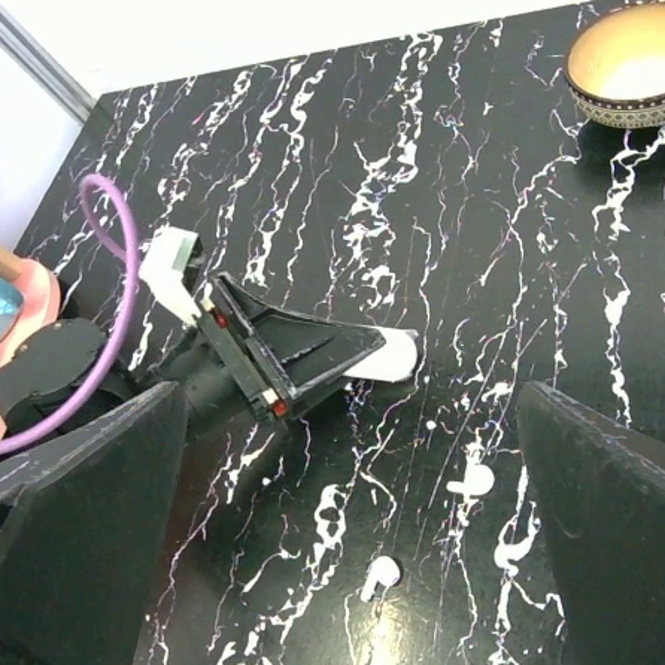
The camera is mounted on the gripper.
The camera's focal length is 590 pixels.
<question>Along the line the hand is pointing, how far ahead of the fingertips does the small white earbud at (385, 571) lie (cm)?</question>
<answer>3.9</answer>
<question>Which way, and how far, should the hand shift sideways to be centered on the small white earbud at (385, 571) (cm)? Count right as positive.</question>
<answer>2.3</answer>
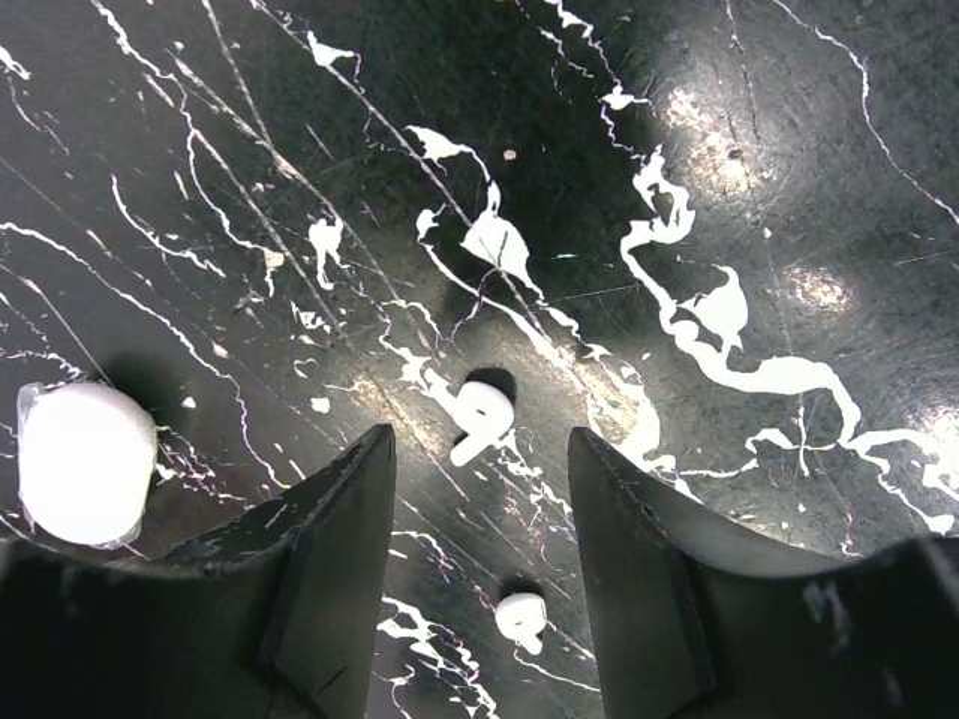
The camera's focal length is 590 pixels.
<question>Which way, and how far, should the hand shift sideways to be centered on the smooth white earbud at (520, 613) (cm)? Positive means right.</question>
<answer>1.4</answer>
